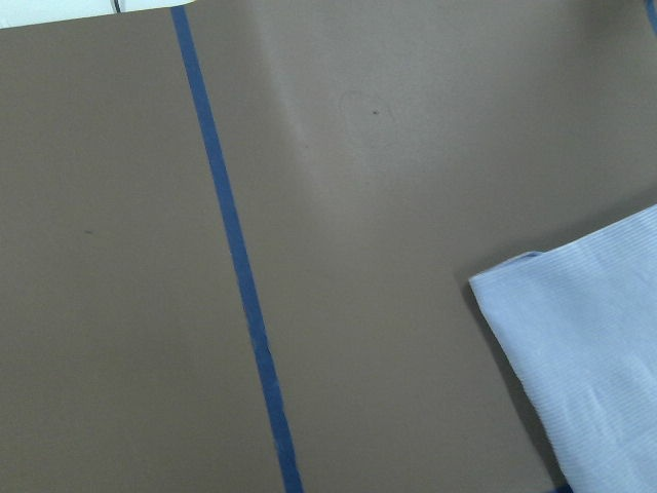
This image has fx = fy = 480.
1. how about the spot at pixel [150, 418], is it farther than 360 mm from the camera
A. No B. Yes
A
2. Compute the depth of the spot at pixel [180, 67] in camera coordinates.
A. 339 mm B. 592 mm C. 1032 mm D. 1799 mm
A
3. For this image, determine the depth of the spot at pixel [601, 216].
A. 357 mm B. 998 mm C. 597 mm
A
